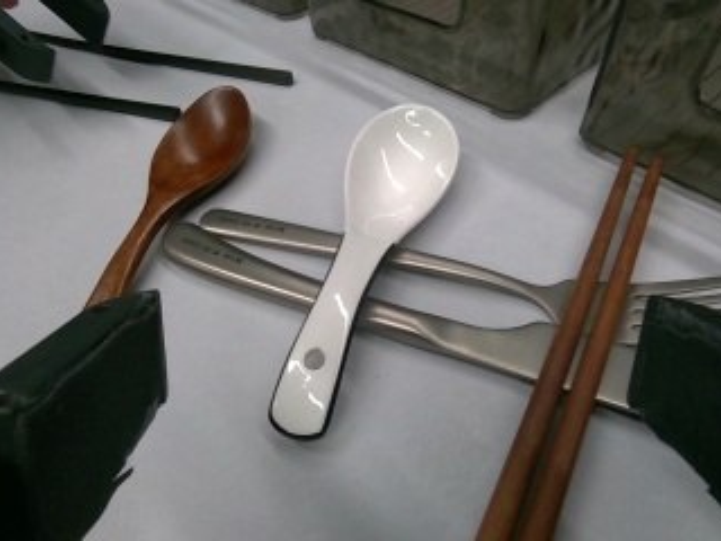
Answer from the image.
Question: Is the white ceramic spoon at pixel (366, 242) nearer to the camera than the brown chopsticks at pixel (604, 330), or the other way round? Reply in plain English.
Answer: Between the brown chopsticks at pixel (604, 330) and the white ceramic spoon at pixel (366, 242), the one closer to the camera is the brown chopsticks.

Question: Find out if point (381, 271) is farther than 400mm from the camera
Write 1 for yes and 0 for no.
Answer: 0

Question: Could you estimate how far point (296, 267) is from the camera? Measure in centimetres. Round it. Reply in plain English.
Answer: Along the camera's viewing axis, point (296, 267) is 17cm out.

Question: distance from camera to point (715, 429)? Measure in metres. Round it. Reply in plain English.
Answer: Looking through the camera, point (715, 429) is about 0.07m away.

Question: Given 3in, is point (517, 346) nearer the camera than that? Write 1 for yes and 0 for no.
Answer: 0

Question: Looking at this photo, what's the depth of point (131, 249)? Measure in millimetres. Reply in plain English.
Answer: The z-distance from the camera to point (131, 249) is 173mm.

